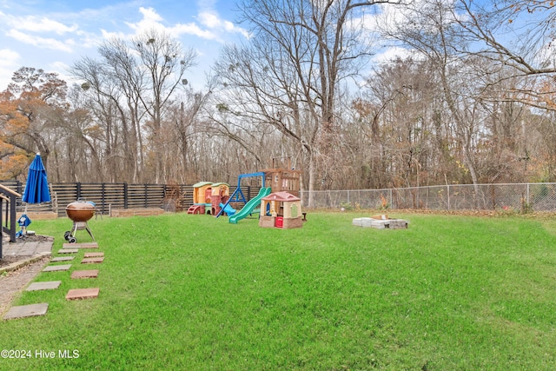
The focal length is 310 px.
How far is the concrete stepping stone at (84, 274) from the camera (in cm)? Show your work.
Endpoints: (70, 275), (98, 273)
Actual size ≈ 40.0 cm
Size in the image = √((98 − 70)² + (275 − 273)²) = 28 px
Depth = focal length × actual size / size in the image = 310 × 40.0 / 28 = 442.9 cm
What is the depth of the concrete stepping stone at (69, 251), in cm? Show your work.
Endpoints: (57, 251), (78, 251)
Actual size ≈ 39.3 cm
Size in the image = 78 − 57 = 21 px
Depth = focal length × actual size / size in the image = 310 × 39.3 / 21 = 580.1 cm
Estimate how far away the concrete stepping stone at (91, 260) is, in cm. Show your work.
Endpoints: (81, 260), (104, 259)
Actual size ≈ 37.6 cm
Size in the image = √((104 − 81)² + (260 − 259)²) = 23 px
Depth = focal length × actual size / size in the image = 310 × 37.6 / 23 = 506.8 cm
